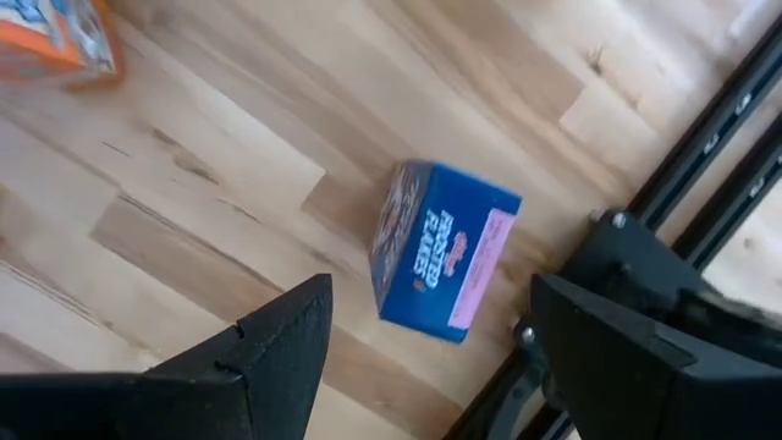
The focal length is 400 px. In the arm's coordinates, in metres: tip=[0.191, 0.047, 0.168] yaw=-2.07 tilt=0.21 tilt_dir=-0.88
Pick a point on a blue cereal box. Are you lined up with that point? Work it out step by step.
Blue cereal box: at (449, 213)
Spot straight below the gripper: (413, 239)
Offset right in the image ≈ 0.015 m
Offset up in the image ≈ 0.012 m
Image right, in the arm's axes = (cos(yaw), sin(yaw)) = (cos(-2.07), sin(-2.07)) = (-0.479, -0.878)
Image up, in the arm's axes = (-sin(yaw), cos(yaw)) = (0.878, -0.479)
Move = offset right · image right + offset up · image up = 0.015 · (-0.479, -0.878) + 0.012 · (0.878, -0.479) = (0.003, -0.019) m
Target = tip + move = (0.191, 0.047) + (0.003, -0.019) = (0.194, 0.028) m
Length of the move = √(0.003² + (-0.019)²) = 0.019 m
Lined up (within 0.02 m)? 0.019 < 0.02, so yes
